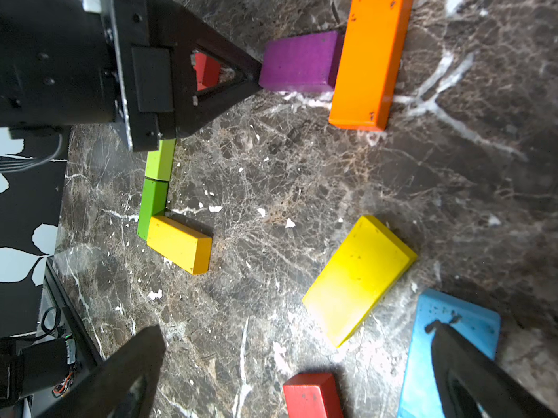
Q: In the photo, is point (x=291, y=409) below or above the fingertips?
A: In the photo, point (x=291, y=409) is below the fingertips.
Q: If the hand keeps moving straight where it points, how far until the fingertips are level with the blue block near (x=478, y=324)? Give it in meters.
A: Looks like 0.007 meters.
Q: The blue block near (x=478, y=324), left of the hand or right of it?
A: Right, I think.
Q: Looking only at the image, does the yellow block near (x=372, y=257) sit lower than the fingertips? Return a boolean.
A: False.
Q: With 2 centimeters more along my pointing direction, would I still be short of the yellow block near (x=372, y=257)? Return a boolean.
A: True
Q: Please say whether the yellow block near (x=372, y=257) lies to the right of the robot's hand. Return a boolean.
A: True
